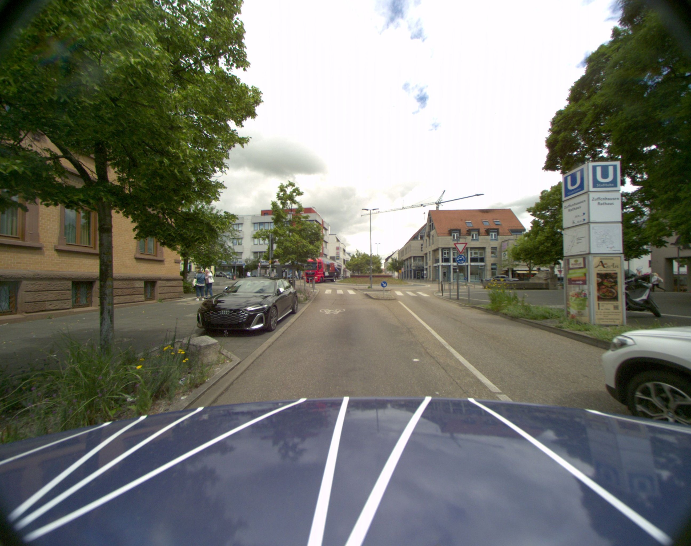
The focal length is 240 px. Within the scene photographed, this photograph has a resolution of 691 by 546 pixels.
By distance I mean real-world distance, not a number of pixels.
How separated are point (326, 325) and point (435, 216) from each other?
53.0 metres

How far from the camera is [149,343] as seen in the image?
18.8ft

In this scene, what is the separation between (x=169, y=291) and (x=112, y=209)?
38.1 ft

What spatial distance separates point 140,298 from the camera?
418 inches

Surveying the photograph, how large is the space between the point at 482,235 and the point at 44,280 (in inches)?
2211

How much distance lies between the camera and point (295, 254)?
47.9ft

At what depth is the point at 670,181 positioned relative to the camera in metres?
8.60

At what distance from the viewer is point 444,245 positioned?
49.7 m

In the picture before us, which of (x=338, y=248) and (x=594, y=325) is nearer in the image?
(x=594, y=325)

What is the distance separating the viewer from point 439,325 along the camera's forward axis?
7.80 m

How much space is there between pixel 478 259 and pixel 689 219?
45.1 meters

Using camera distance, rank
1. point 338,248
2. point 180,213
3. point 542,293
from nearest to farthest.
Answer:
point 180,213 → point 542,293 → point 338,248

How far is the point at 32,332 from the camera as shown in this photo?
20.7 feet

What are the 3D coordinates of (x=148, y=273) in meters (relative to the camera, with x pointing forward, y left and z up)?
(11.11, 9.10, 0.11)

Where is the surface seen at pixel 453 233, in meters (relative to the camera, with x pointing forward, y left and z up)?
(49.80, -21.85, 8.72)

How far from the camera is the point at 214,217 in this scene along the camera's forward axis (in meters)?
3.25

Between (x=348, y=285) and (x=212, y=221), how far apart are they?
2856 centimetres

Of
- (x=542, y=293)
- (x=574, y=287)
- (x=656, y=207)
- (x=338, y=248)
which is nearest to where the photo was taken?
(x=574, y=287)

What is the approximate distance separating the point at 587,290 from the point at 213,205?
806 cm

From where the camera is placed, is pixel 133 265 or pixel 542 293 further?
pixel 542 293

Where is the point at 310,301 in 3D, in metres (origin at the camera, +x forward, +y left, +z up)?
(14.23, 2.13, -1.52)

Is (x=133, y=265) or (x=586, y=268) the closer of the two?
(x=586, y=268)

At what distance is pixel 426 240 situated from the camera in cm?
6012
